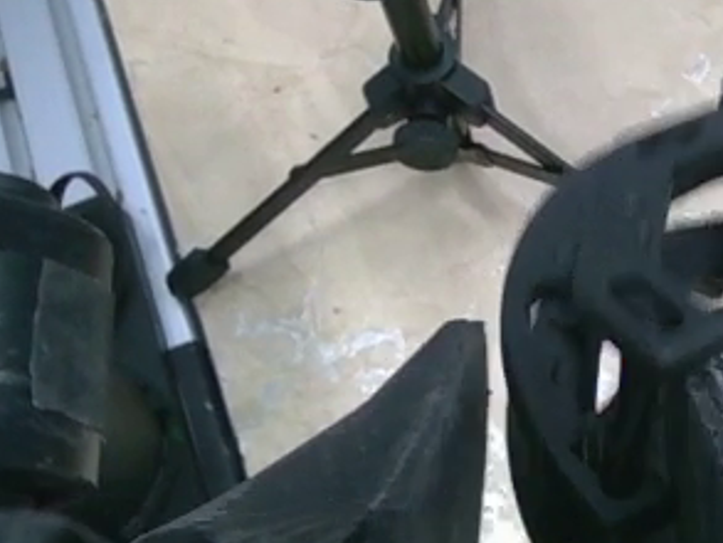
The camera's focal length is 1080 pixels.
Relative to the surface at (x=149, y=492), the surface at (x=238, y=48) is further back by 3.6 in.
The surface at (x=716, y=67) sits 15.9 in from the camera.
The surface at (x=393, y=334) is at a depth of 15.5 in.
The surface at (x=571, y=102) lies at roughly 16.3 in from the camera.
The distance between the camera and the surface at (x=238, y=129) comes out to 17.5 in.
